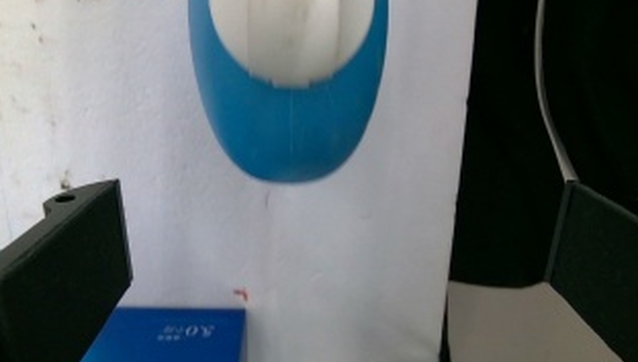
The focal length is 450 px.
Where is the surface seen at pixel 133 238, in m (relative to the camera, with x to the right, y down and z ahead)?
(-0.124, 0.038, 0.290)

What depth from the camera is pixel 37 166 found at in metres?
0.273

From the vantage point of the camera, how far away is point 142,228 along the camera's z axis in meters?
0.289

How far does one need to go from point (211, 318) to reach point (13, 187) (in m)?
0.153

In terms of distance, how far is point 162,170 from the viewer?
0.281 metres

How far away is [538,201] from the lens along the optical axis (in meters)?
0.385

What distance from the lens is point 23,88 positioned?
261 millimetres

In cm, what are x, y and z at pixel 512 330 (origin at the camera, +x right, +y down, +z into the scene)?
(45.1, 35.0, 105.1)

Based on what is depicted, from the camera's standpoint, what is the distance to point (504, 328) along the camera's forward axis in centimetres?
104.9

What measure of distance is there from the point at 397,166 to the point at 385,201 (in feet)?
0.081

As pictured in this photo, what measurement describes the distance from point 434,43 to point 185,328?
0.779 ft

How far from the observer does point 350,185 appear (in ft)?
0.965

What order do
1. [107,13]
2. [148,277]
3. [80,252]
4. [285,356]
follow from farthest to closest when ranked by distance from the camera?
[285,356], [148,277], [107,13], [80,252]

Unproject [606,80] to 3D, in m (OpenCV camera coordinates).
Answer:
(0.203, -0.071, 0.322)

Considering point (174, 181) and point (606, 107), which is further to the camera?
point (606, 107)

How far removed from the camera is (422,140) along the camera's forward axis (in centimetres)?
29.1

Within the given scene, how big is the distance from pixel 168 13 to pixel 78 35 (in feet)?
0.182

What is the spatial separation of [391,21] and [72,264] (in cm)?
24.3

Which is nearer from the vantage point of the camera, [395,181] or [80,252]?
[80,252]

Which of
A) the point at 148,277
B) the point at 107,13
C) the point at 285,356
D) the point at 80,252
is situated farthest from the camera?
the point at 285,356

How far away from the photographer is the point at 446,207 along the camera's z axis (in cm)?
30.3

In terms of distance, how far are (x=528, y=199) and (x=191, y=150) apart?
28.3 cm
